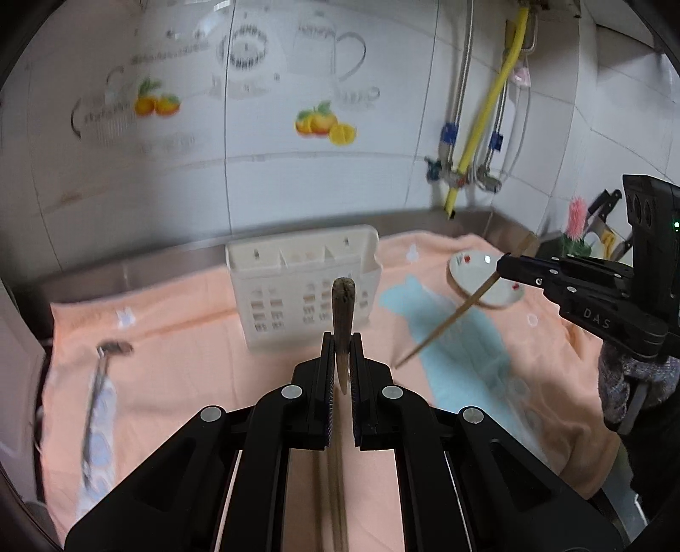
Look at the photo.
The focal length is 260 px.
Q1. I'm wondering how far the surface at column 246, row 117 is from the surface at column 318, row 459. In millimeters, please. Answer in JSON.
A1. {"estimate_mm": 428}

Q2. Could you work out the distance between the surface at column 342, row 181 and the surface at column 442, row 88? In millimeters, please. Answer in JSON.
A2. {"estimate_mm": 270}

Q3. Find the depth of the surface at column 318, row 459. In millimeters, please. Answer in JSON.
A3. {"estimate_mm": 234}

